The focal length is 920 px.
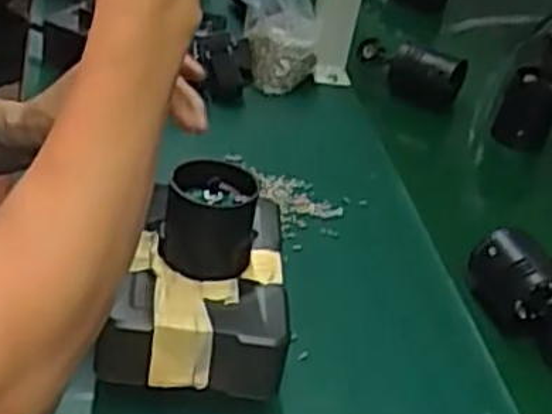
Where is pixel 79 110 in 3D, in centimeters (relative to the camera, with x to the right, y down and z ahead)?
(-9.2, -4.5, 43.1)

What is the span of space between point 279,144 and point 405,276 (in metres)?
0.208

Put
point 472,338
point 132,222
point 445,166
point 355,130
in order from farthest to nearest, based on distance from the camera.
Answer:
point 445,166 → point 355,130 → point 472,338 → point 132,222

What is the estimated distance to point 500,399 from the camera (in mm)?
644

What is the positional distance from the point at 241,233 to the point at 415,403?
170 mm

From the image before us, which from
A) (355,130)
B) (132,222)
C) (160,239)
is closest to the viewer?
(132,222)

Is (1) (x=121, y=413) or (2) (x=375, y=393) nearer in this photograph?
(1) (x=121, y=413)

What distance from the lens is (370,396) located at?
622mm

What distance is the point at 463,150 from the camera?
1066 millimetres

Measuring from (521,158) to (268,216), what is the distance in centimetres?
47.6

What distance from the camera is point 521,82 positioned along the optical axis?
1.016 meters

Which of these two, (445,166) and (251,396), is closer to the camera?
(251,396)

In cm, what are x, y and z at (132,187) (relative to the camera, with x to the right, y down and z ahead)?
(-6.9, -1.0, 43.9)

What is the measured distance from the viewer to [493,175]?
3.467 feet

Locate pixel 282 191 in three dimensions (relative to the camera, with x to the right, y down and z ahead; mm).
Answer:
(5, -13, 819)

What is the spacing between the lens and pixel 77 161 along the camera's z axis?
1.430 feet

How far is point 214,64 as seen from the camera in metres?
0.977

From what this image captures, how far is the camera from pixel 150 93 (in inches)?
17.11

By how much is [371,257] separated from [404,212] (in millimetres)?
83

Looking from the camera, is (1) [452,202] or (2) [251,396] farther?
(1) [452,202]

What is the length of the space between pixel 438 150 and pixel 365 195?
10.06 inches

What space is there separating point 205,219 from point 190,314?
0.204ft

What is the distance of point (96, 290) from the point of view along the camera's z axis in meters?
0.442
